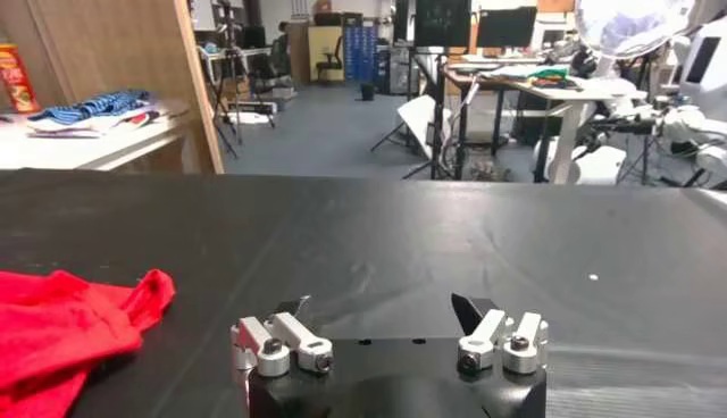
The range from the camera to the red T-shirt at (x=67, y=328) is 299 mm.
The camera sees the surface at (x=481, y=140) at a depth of 3462 mm.
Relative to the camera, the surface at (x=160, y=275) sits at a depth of 350 mm.
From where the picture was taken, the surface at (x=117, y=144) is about 923 mm away.
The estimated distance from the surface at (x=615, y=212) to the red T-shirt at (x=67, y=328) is 619 mm.
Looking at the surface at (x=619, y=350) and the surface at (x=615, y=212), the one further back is the surface at (x=615, y=212).
